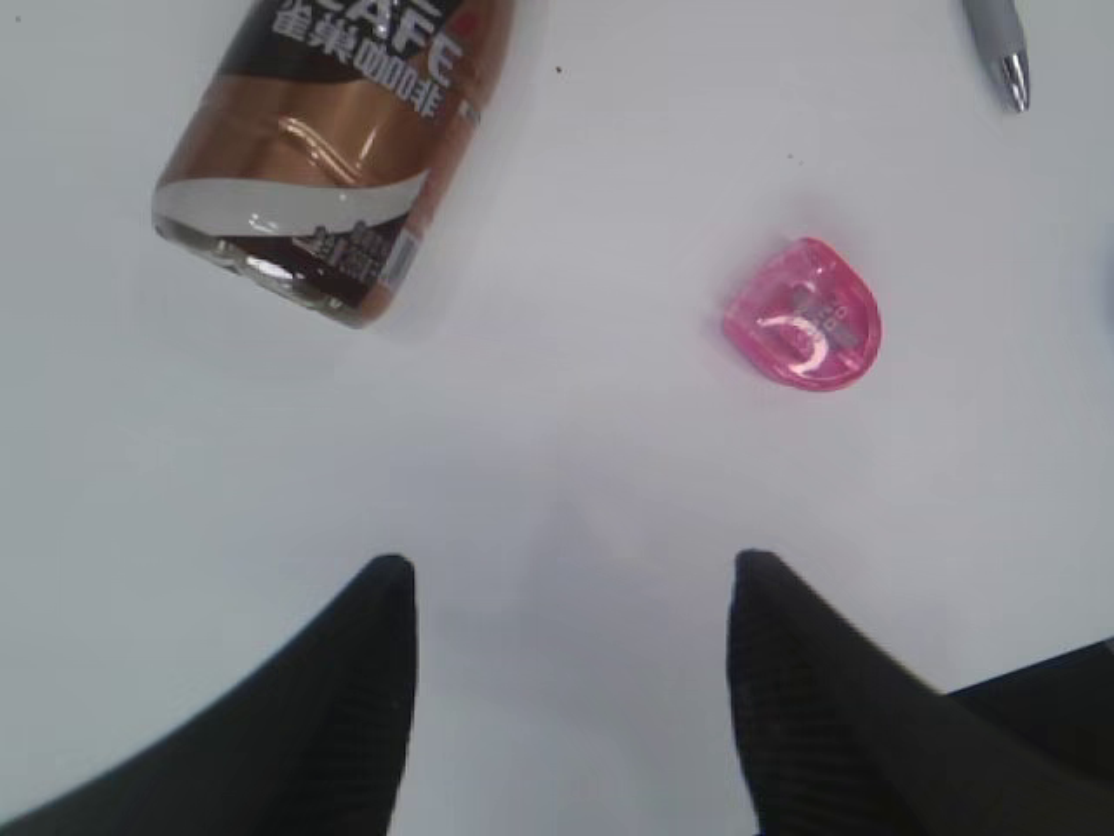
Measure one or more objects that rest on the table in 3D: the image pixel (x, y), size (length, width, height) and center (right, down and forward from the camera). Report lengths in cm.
- pink plastic pencil sharpener: [806, 321], [3.9, 3.7, 1.9], [7.1, -2.7, 24.7] cm

